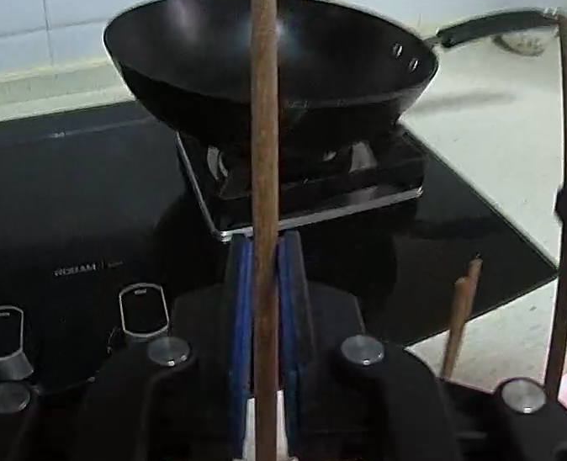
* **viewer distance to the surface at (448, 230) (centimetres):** 47.0
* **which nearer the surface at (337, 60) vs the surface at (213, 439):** surface at (213, 439)
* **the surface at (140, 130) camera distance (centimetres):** 58.9
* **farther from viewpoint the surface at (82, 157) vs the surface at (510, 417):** surface at (82, 157)
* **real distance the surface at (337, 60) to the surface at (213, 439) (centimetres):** 52.8
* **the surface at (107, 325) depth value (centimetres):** 37.4
